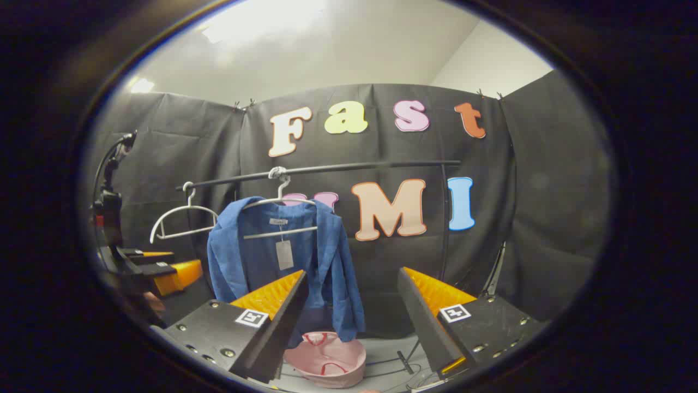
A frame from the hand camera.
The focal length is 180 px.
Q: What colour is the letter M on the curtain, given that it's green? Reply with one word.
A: Orange
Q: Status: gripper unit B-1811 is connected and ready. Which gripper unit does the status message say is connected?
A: Unit B-1811
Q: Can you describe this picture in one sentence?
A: A wide-angle view past two gripper jaws shows clothing on a hanging rail, a soft container below it, and colourful letters on a dark curtain.
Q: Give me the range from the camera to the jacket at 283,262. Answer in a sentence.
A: It's about 17.3 inches away.
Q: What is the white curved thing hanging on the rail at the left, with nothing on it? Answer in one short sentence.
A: It is an empty clothes hanger.
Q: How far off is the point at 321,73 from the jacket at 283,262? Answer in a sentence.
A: It's about 59.8 inches.
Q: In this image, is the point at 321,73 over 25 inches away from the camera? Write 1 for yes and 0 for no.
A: 1
